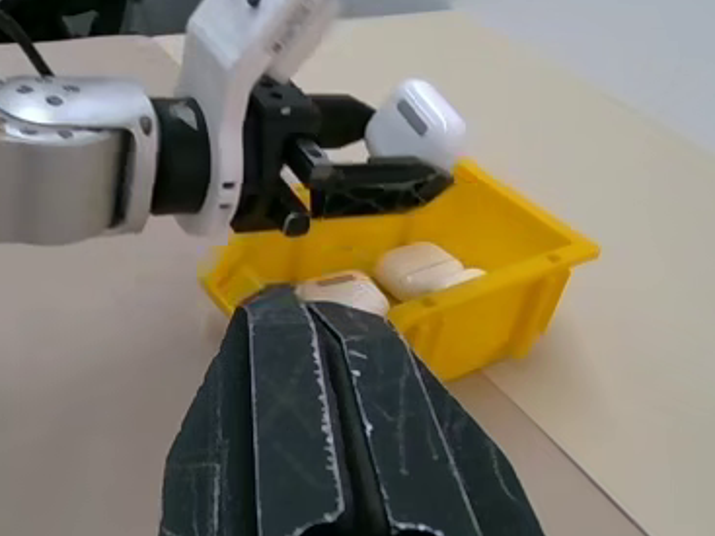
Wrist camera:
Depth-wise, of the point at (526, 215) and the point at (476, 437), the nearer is the point at (476, 437).
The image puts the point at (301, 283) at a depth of 40.3 centimeters.
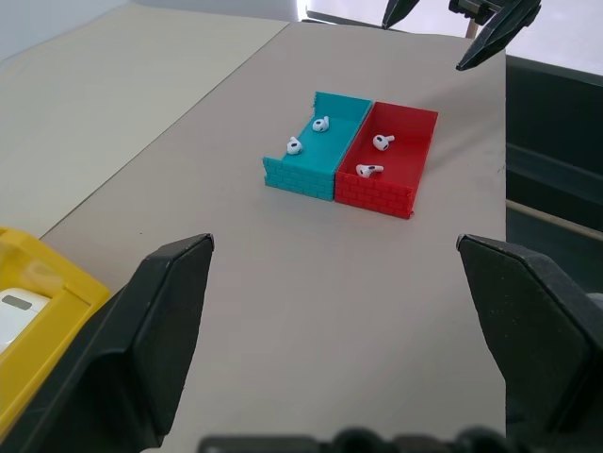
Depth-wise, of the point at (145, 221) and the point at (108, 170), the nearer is the point at (145, 221).
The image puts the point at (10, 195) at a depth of 34.2 centimeters.
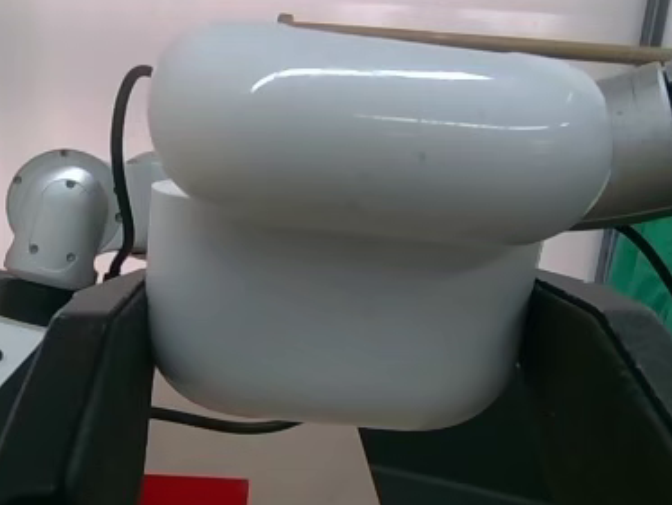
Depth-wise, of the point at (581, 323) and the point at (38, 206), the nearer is the point at (581, 323).
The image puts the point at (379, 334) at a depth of 9.1 centimeters.
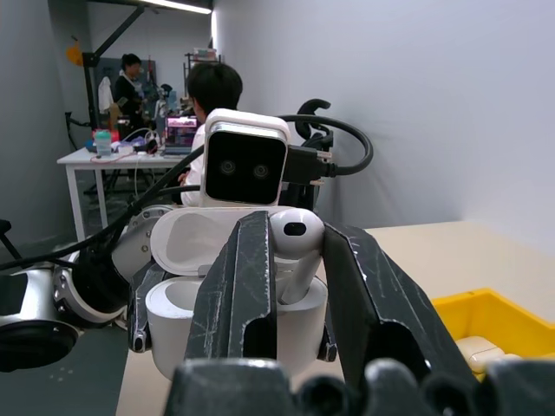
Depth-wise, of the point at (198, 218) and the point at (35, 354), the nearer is the point at (198, 218).
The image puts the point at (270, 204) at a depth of 18.5 centimeters.
